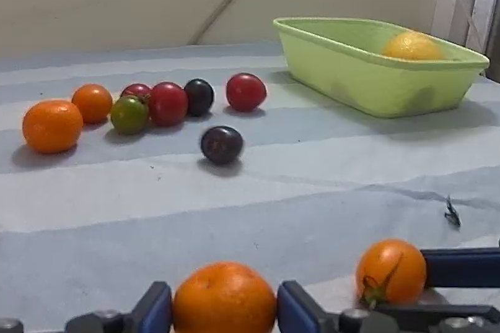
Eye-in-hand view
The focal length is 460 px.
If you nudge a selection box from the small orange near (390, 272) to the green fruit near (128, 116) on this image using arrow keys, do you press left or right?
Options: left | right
left
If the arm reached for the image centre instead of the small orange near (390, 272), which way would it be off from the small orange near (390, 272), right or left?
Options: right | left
left
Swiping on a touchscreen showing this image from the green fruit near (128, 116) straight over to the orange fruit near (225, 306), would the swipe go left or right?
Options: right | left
right
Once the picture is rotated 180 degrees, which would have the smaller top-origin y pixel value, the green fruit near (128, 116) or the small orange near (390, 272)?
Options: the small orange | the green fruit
the small orange
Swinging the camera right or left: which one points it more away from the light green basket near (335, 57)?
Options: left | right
left
